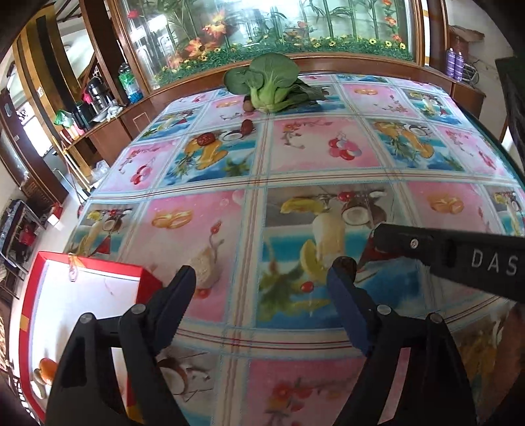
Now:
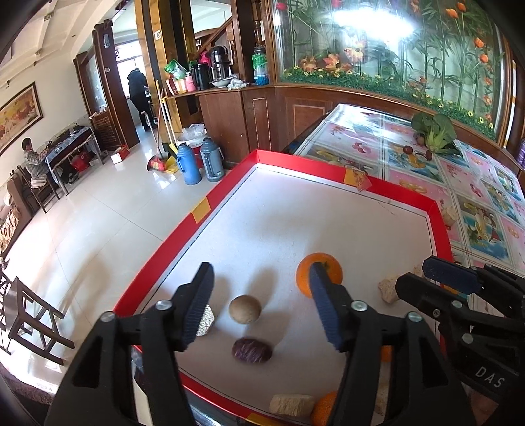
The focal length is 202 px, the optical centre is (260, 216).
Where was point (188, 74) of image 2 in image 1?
[73, 119]
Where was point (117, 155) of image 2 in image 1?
[52, 216]
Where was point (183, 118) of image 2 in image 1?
[88, 160]
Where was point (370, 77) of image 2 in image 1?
[241, 45]
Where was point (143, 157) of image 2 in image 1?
[75, 208]
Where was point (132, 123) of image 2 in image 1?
[55, 178]
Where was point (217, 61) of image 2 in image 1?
[96, 94]
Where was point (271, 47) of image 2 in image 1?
[133, 60]
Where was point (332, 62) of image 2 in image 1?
[194, 47]
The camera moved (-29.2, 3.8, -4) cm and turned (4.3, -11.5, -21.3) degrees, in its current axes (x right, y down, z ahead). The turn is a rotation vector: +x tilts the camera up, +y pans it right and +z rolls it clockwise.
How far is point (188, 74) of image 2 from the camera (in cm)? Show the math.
Match in image 1: (73, 119)
Lens distortion: too large to triangulate
Estimated depth ≈ 124.9 cm
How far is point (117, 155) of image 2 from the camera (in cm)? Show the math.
Match in image 1: (52, 216)
Lens distortion: too large to triangulate
Estimated depth ≈ 231.1 cm
